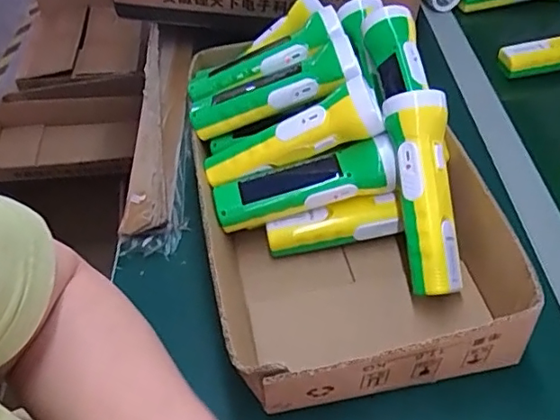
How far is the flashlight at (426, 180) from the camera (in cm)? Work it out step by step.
Edges: (413, 90), (446, 293)
True size ≈ 16.9 cm
Size in the image = √((446 − 413)² + (293 − 90)²) = 206 px
Focal length ≈ 560 px
Depth = focal length × true size / size in the image = 560 × 16.9 / 206 = 45.9 cm
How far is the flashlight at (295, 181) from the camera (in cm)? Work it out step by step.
Edges: (215, 213), (395, 160)
True size ≈ 16.8 cm
Size in the image = √((395 − 215)² + (213 − 160)²) = 188 px
Depth = focal length × true size / size in the image = 560 × 16.8 / 188 = 50.0 cm
